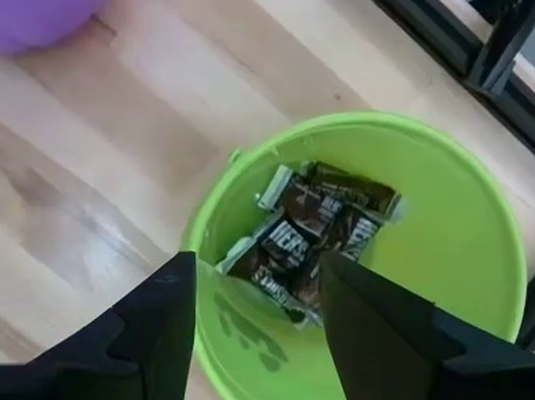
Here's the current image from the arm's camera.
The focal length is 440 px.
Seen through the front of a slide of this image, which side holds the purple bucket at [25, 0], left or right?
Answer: left
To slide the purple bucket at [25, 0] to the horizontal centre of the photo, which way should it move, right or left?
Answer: right
